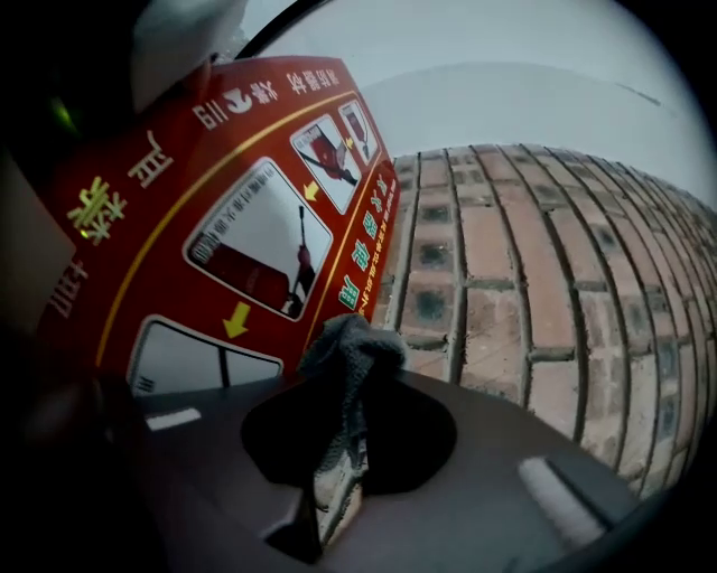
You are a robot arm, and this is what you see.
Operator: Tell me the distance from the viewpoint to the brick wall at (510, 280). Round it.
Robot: 13 cm
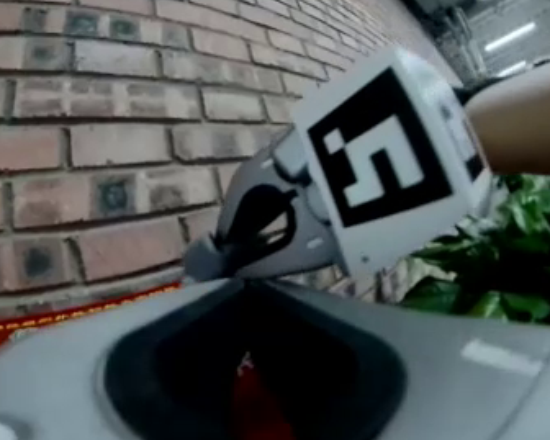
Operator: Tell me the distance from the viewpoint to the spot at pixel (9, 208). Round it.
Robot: 16 cm
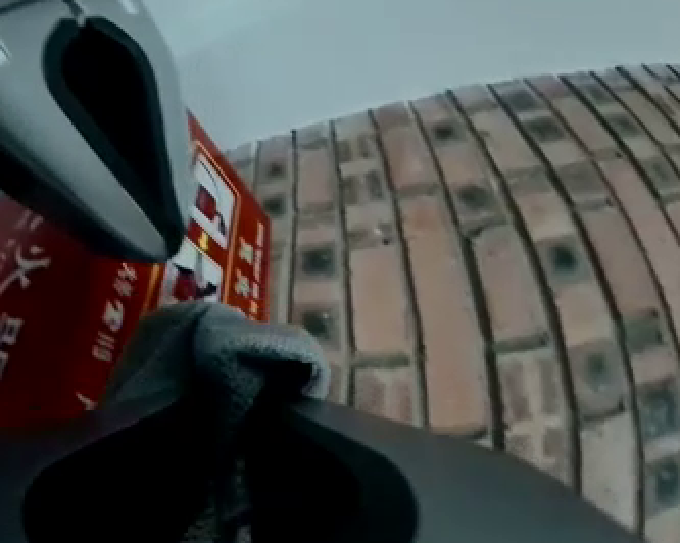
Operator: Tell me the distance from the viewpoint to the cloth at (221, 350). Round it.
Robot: 10 cm
